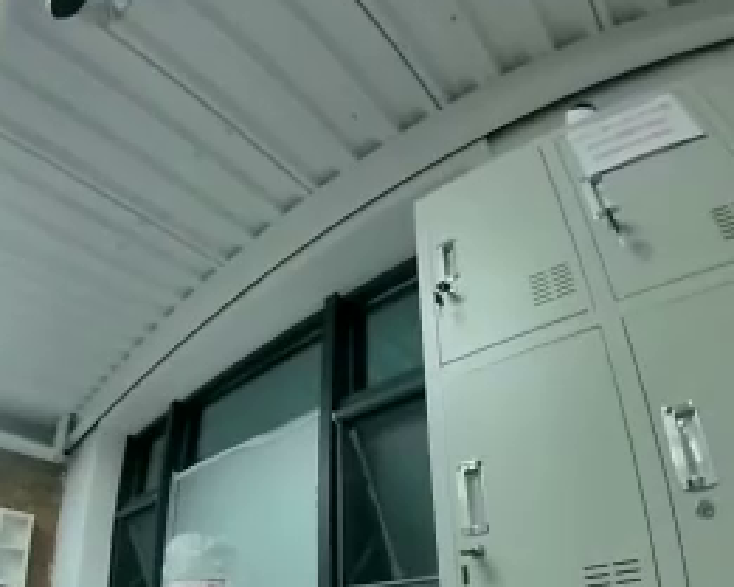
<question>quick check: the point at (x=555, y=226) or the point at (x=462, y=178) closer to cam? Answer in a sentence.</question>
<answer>Of the point at (x=555, y=226) and the point at (x=462, y=178), the one in front from the camera's view is the point at (x=555, y=226).</answer>
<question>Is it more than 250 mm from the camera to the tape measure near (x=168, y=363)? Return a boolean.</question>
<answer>There isn't a tape measure in this view.</answer>
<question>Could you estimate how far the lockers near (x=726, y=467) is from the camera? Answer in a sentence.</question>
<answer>From where the picture was taken, the lockers near (x=726, y=467) is about 337 mm away.</answer>
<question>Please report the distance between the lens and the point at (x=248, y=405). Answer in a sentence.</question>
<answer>Seen from the camera, the point at (x=248, y=405) lies at a depth of 2642 mm.</answer>
